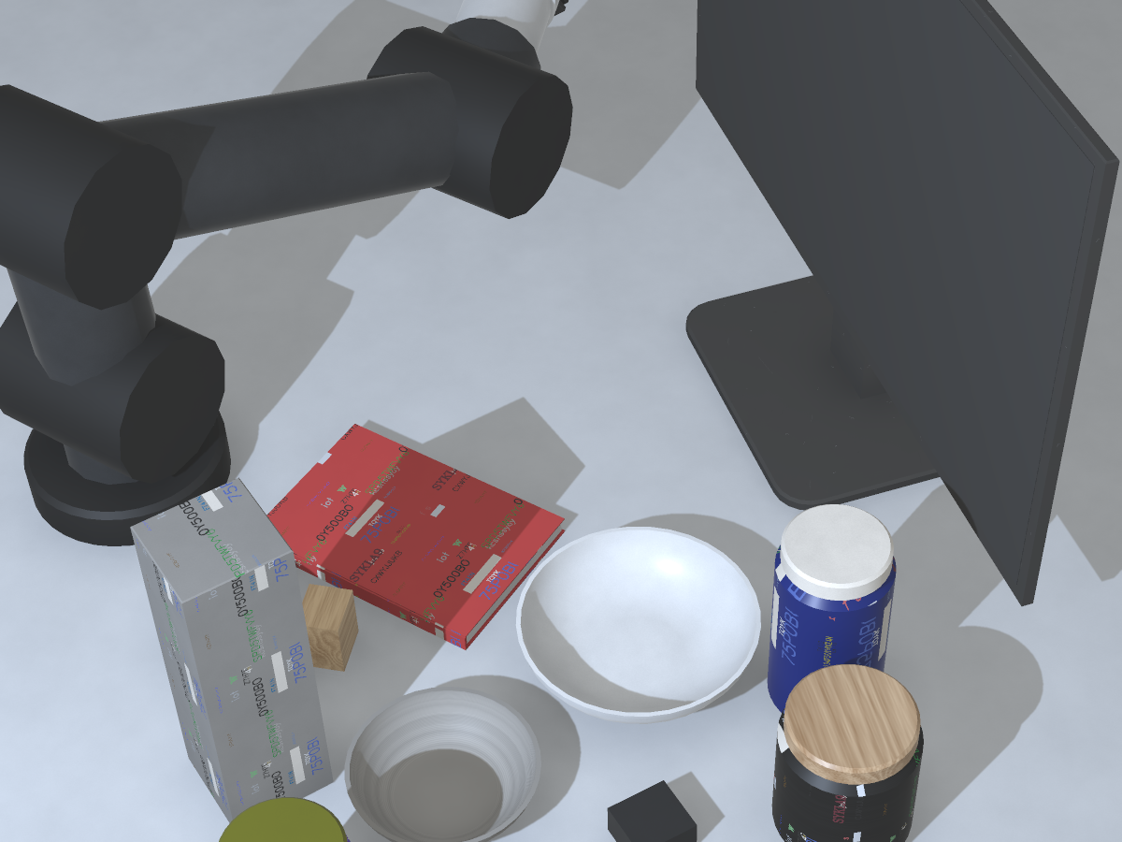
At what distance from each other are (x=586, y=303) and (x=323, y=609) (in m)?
0.377

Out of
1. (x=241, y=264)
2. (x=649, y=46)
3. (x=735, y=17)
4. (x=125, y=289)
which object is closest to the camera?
(x=125, y=289)

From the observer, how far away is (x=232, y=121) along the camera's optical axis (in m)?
1.417

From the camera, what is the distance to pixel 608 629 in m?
1.441

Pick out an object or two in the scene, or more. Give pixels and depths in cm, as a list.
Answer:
- jar (829, 595): 128.8 cm

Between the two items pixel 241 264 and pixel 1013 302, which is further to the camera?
pixel 241 264

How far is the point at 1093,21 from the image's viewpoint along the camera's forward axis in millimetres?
1909

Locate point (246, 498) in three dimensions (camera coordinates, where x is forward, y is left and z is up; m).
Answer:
(1.237, 0.178, -0.044)

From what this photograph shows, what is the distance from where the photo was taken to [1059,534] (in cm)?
149.3

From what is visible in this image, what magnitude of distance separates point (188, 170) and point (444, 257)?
14.20 inches

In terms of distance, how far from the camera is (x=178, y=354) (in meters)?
1.443

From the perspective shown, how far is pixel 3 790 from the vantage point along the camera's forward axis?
4.490ft

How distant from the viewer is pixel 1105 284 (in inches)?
65.70

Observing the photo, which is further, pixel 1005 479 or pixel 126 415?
pixel 126 415

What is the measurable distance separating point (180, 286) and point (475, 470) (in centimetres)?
30.9

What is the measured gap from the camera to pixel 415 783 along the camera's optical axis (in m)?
1.359

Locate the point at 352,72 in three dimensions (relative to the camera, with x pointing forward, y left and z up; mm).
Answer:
(1886, 180, 301)

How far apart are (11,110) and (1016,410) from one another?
0.636m
